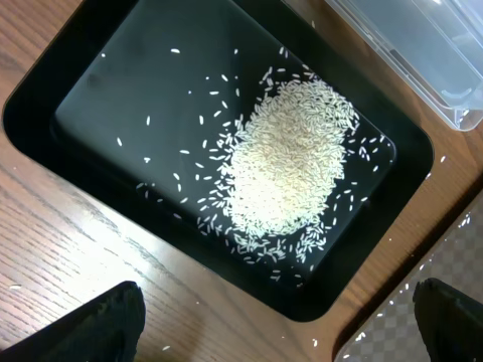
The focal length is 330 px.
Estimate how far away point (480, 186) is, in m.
0.33
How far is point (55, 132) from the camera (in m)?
0.24
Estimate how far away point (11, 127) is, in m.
0.20
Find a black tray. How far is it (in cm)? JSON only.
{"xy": [108, 78], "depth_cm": 24.6}
